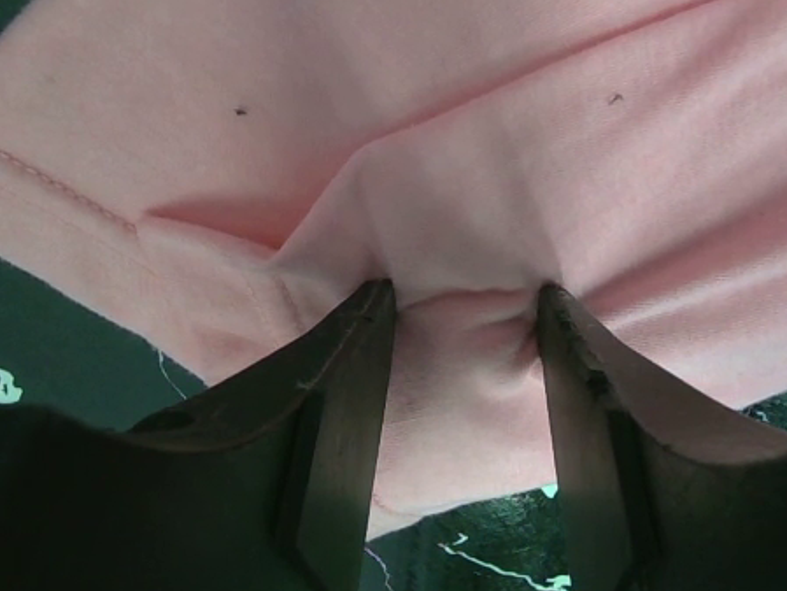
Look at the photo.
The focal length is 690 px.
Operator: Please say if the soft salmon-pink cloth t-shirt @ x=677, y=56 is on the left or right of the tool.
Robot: right
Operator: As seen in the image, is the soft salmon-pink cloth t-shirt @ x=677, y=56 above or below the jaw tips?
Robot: above
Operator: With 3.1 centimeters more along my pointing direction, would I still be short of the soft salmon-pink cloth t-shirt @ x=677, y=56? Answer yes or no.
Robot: no
